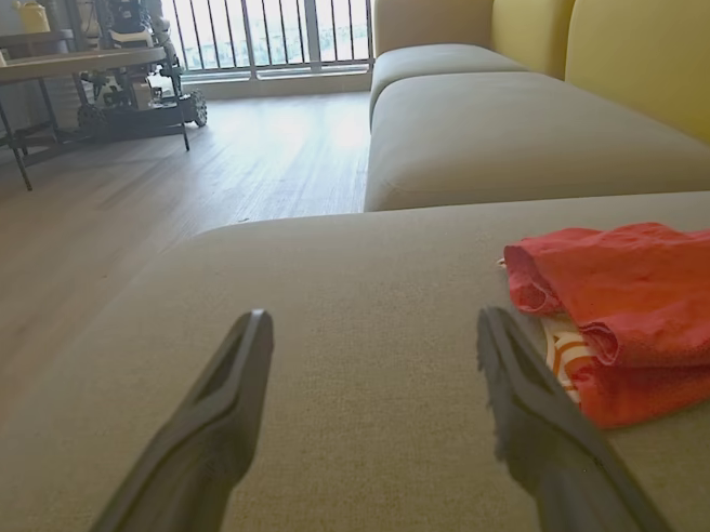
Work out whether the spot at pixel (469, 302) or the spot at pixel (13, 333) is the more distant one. the spot at pixel (13, 333)
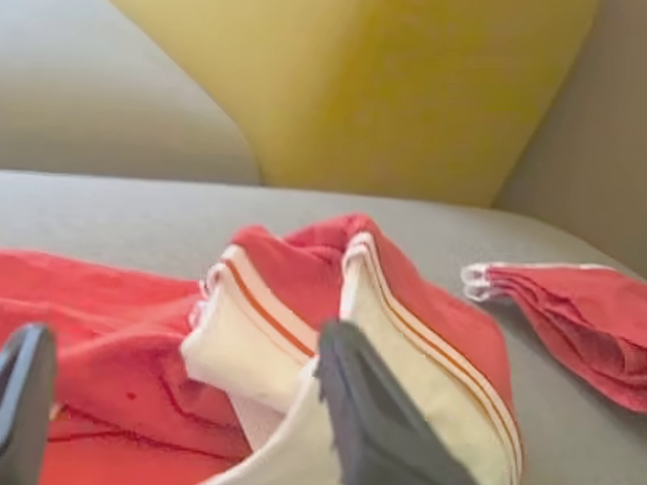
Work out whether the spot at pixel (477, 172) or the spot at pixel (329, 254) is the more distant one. the spot at pixel (477, 172)
